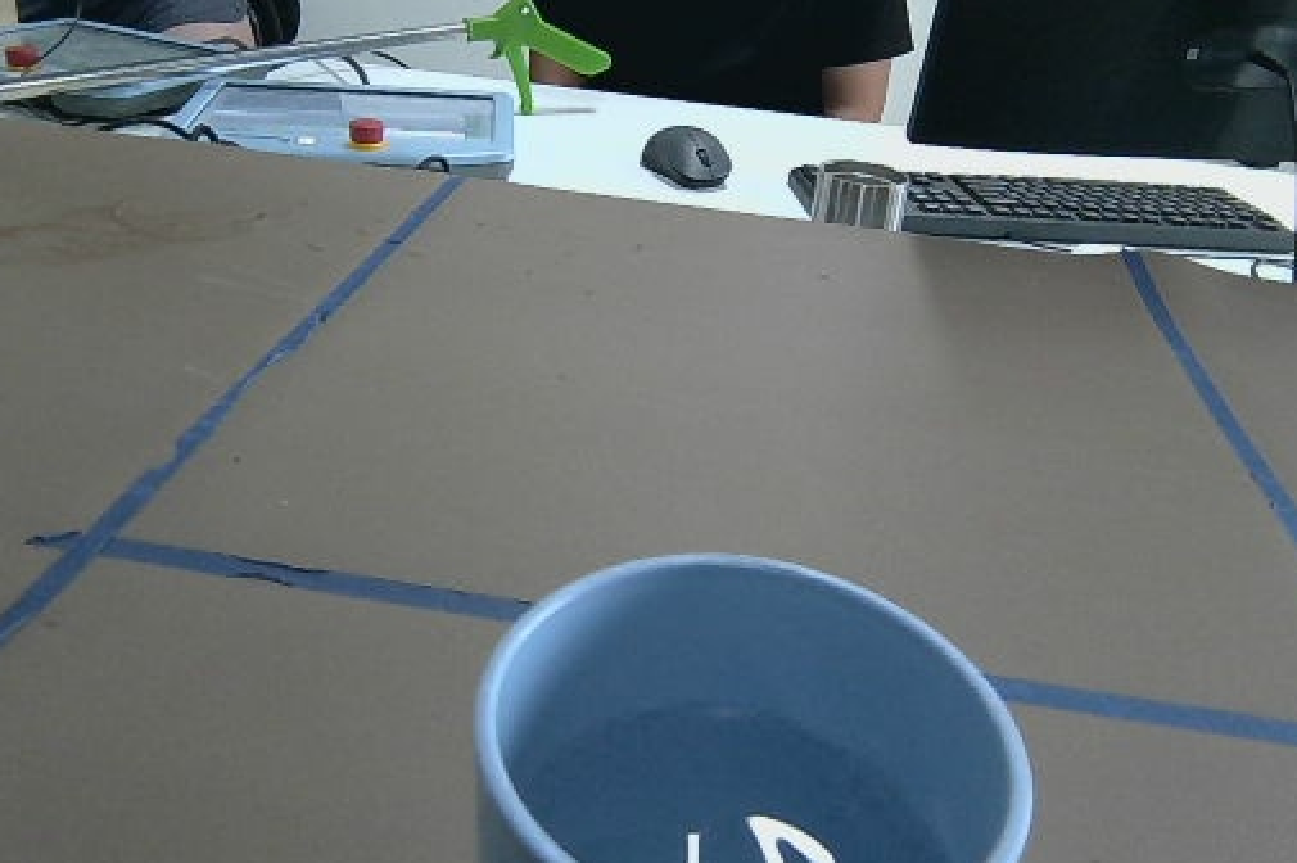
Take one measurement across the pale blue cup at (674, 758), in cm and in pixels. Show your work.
Real size ~ 7.6 cm
Opposite edges: (478, 758), (1026, 758)
Size in pixels = 1026 - 478 = 548 px
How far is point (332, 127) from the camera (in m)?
1.064
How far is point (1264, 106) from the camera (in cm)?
78.7
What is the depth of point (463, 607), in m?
0.352
